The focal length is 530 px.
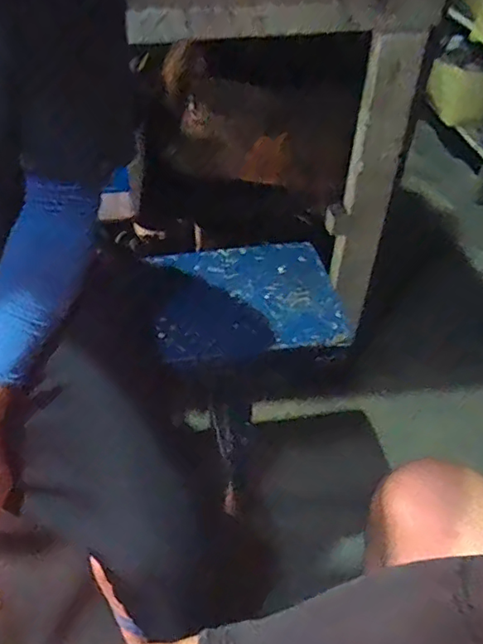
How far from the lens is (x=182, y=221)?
1.138 meters

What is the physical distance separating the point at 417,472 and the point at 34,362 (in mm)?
404

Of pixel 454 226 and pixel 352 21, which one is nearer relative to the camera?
pixel 352 21

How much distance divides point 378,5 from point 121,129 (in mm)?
389

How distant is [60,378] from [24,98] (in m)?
0.272

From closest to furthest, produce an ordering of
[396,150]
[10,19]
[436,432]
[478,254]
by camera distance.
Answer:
[10,19], [396,150], [436,432], [478,254]

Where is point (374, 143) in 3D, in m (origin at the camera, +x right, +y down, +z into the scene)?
(0.214, -0.287, 0.890)

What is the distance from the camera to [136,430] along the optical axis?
1.838 feet

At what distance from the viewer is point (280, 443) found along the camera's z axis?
1100 millimetres

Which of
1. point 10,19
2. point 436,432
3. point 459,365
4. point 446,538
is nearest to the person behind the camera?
point 10,19

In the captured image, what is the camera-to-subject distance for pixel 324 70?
2.861ft

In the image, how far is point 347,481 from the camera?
3.610ft

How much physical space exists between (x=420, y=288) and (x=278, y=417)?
1.779 feet

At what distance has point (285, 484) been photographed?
1041 mm

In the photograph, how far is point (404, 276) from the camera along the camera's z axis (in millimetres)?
1411

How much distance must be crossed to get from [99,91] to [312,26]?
37.4 centimetres

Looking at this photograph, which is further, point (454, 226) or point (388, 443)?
point (454, 226)

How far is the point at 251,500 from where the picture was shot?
3.236ft

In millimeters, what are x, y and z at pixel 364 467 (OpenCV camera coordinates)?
(258, 310, 1130)

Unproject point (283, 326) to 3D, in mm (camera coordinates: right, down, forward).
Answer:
(58, 7, 741)

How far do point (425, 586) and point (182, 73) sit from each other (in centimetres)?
76.8

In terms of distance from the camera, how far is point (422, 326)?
1420mm

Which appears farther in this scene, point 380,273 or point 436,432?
point 380,273
